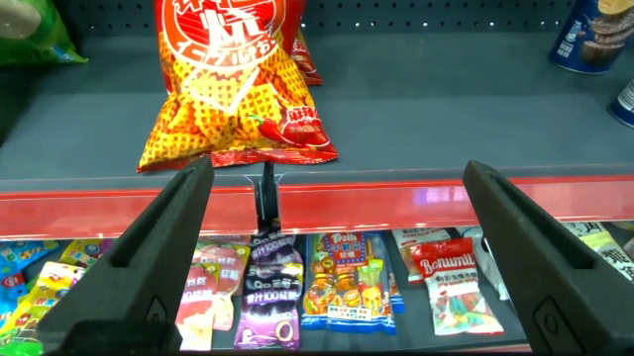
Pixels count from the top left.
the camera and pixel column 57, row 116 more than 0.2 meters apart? Yes.
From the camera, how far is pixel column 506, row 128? Roughly 30.1 centimeters from the viewpoint.
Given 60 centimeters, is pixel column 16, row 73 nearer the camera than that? Yes.
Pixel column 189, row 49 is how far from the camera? The depth is 22.5 centimeters.
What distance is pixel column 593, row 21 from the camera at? About 32.9 centimeters from the camera.
